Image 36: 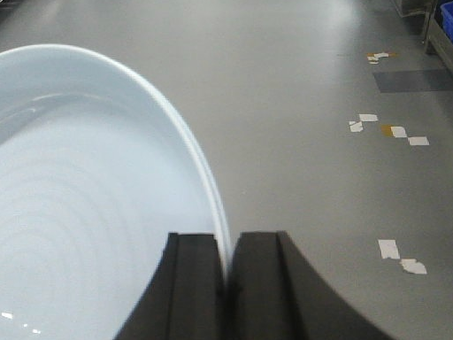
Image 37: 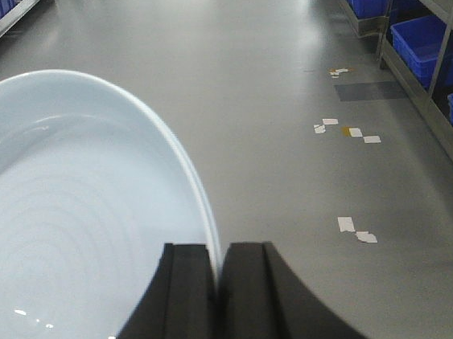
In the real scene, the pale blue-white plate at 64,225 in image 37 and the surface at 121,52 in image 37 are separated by 2.8 metres, point to point.
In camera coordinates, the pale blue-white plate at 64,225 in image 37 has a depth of 0.2 metres.
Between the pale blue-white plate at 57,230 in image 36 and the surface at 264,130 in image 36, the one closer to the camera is the pale blue-white plate at 57,230 in image 36.
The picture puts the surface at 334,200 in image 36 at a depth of 1.5 metres.
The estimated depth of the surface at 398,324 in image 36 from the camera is 1.2 metres.
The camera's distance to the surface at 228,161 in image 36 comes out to 1.7 metres.
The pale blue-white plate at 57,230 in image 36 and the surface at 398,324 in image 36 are 1.2 metres apart.
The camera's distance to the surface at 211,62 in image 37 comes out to 2.5 metres.
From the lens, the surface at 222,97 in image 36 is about 2.0 metres away.
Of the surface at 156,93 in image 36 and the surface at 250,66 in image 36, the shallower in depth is the surface at 156,93 in image 36.
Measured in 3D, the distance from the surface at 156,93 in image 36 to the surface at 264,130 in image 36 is 1.7 metres.
